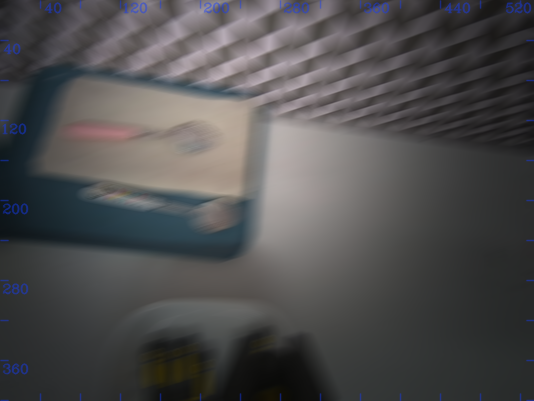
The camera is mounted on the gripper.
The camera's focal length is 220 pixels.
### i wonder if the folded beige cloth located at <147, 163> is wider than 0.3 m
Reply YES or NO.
NO.

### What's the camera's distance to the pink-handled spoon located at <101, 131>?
0.292 m.

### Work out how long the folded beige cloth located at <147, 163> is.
0.267 m.

